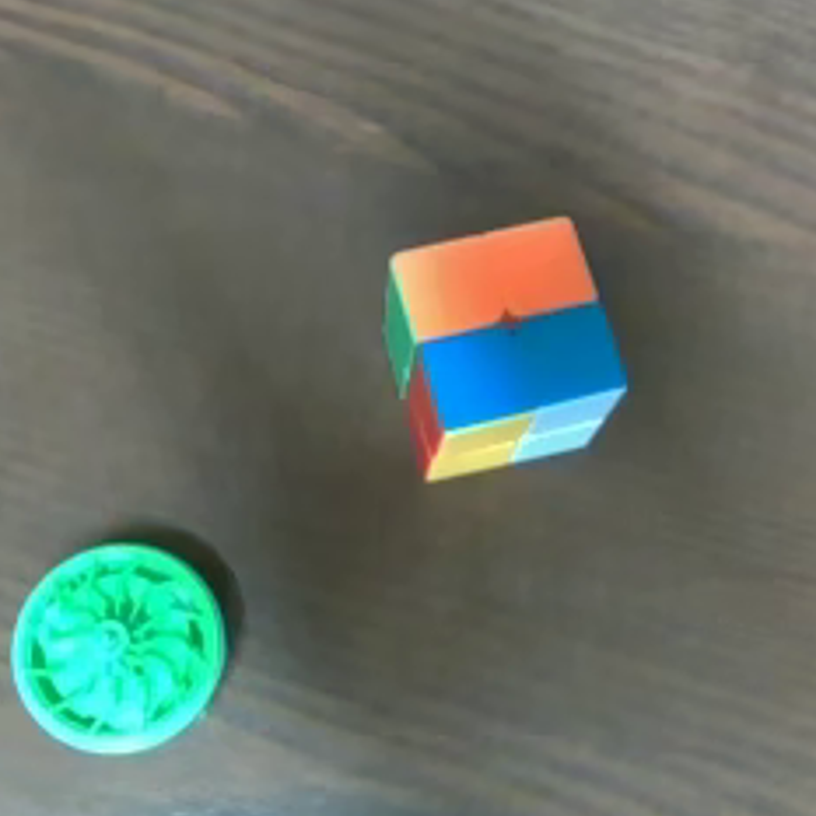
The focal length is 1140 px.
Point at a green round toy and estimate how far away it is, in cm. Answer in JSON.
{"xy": [124, 639], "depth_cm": 28.1}
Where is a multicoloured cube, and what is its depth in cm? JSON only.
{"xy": [495, 323], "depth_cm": 28.6}
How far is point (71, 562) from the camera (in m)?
0.285
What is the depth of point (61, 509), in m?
0.311
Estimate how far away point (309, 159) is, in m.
0.348
